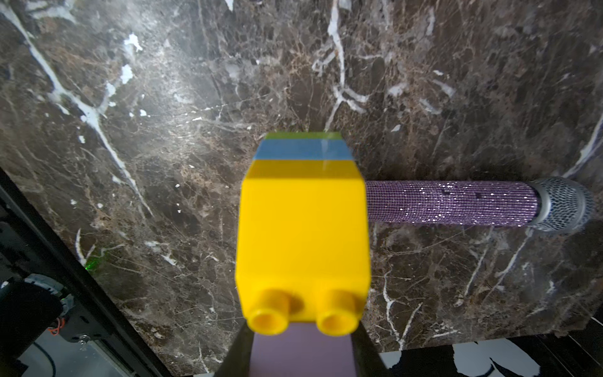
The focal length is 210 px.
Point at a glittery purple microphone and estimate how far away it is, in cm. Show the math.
Location: (409, 202)
Edge pixels: (479, 181), (479, 224)
Apparent span = 224 − 181 = 43 px
True span ≈ 3.8 cm
Distance = focal length × true span ÷ apparent span = 210 × 3.8 ÷ 43 = 18.6 cm
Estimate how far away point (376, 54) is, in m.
0.170
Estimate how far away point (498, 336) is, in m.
0.358
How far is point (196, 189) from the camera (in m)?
0.221
